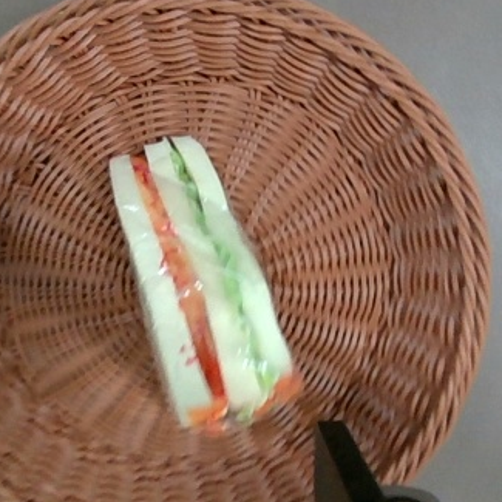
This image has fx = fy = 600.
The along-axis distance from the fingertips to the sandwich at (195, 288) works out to 3.1 inches.
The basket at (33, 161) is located 7.7 inches from the end effector's fingertips.
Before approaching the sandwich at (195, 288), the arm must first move 0.1 inches right and 0.7 inches up.
